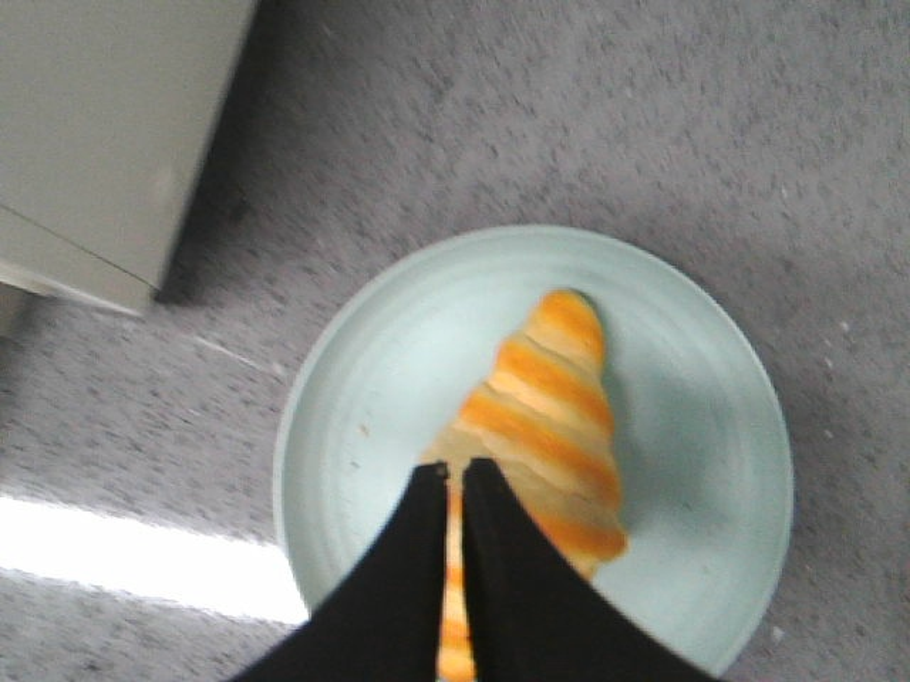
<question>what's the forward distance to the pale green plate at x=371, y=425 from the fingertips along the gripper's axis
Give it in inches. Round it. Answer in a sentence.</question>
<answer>The pale green plate at x=371, y=425 lies ahead of the gripper tips, along the gripper axis, by 6in.</answer>
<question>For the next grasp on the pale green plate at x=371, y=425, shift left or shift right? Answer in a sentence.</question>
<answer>With respect to the fingers, the pale green plate at x=371, y=425 is located on the left.</answer>
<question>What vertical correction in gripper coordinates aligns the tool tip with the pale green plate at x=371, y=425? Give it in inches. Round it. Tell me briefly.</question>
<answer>Move 3in down.</answer>
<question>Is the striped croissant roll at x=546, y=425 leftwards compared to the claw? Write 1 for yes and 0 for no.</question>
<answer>0</answer>
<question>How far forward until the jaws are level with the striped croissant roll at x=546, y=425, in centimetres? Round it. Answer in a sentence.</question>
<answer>Looking down the gripper's axis, the fingertips are behind the striped croissant roll at x=546, y=425 by 13cm.</answer>
